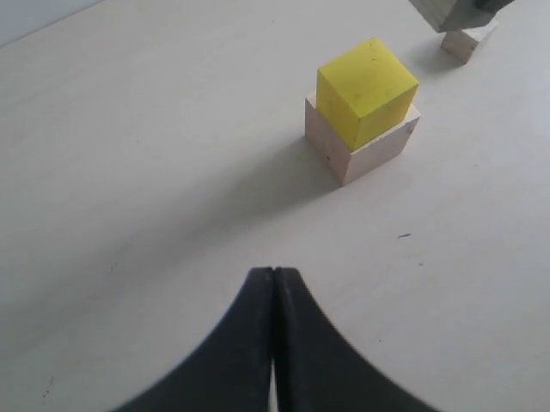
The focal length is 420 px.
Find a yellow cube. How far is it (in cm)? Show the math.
Location: (365, 87)
Endpoints: (325, 118), (403, 66)
Size in pixels = √((403 - 325)² + (118 - 66)²) = 94 px
Actual size ≈ 8.0 cm
Depth = focal length × actual size / size in pixels = 420 × 8.0 / 94 = 35.7 cm
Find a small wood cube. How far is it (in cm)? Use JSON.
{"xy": [348, 165], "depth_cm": 41.4}
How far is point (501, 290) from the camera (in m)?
0.414
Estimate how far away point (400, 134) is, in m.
0.417
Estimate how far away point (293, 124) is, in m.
0.495
